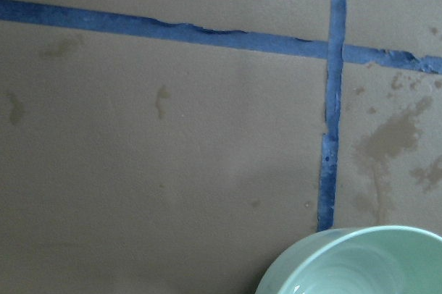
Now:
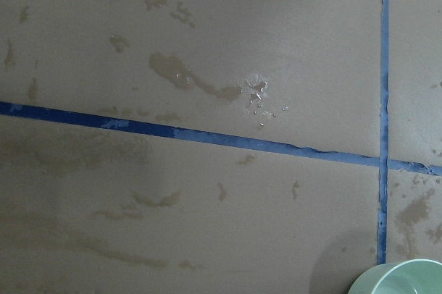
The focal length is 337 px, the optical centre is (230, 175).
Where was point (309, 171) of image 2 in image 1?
[189, 67]
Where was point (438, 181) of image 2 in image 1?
[438, 84]
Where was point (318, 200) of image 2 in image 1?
[206, 120]
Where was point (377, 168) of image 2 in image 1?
[322, 61]
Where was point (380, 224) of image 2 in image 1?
[326, 160]
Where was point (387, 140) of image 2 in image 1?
[344, 11]
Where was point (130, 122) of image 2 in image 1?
out of view
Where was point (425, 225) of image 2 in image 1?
[410, 161]
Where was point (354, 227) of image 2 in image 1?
[276, 166]
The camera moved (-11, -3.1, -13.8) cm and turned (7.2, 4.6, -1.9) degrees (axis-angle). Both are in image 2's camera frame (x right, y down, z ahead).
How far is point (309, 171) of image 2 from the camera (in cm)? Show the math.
Same point in image 1: (189, 67)
Lens distortion: small
With the camera's turn undone = (189, 67) rotated by (-7.2, -4.6, 1.9) degrees = (166, 109)
Parallax in x = 166 − 309 = -143 px
Pixels from centre = 166 − 230 = -64 px
Depth = (focal length × move right − pixels from centre × move ahead) ÷ parallax = (337 × (-11) − (-64) × (-13.8)) ÷ (-143) = (-3707 − 883.2) ÷ (-143) = -4590.2 ÷ (-143) = 32.1 cm
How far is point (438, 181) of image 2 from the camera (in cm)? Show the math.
Same point in image 1: (438, 84)
Lens distortion: small
With the camera's turn undone = (438, 84) rotated by (-7.2, -4.6, 1.9) degrees = (400, 137)
Parallax in y = 137 − 181 = -44 px
Pixels from centre = 137 − 175 = -38 px
Depth = (focal length × move down − pixels from centre × move ahead) ÷ parallax = (337 × (-3.1) − (-38) × (-13.8)) ÷ (-44) = (-1044.7 − 524.4) ÷ (-44) = -1569.1 ÷ (-44) = 35.7 cm
